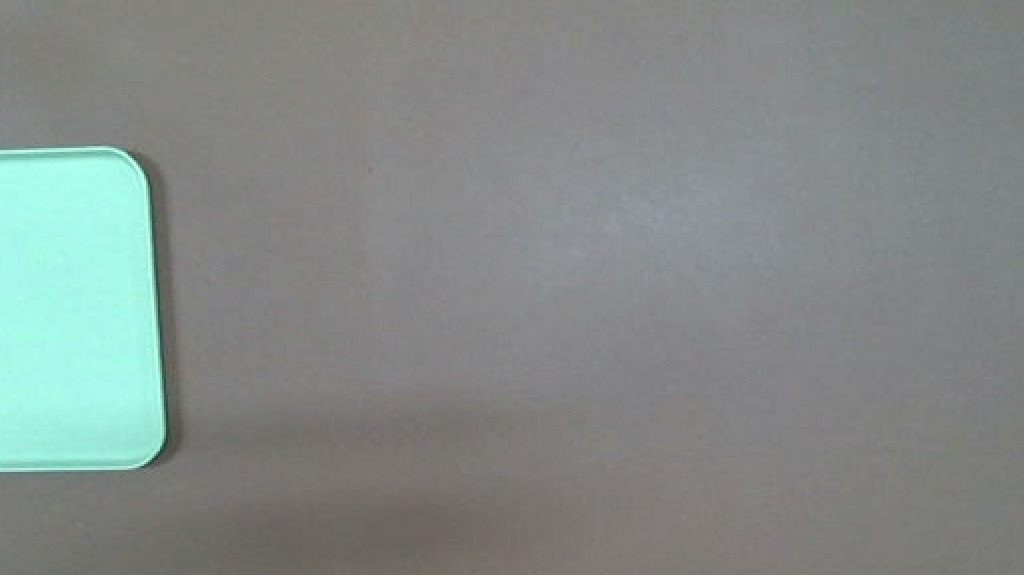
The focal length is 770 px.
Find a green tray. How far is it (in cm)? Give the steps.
Location: (10, 354)
Opposite edges: (7, 152), (13, 470)
Span in pixels = sqrt((13 - 7)^2 + (470 - 152)^2) = 318 px
True span ≈ 26.6 cm
Depth = focal length * true span / span in pixels = 770 * 26.6 / 318 = 64.4 cm
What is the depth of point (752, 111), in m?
0.598
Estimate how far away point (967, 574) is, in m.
0.629
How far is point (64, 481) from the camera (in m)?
0.650
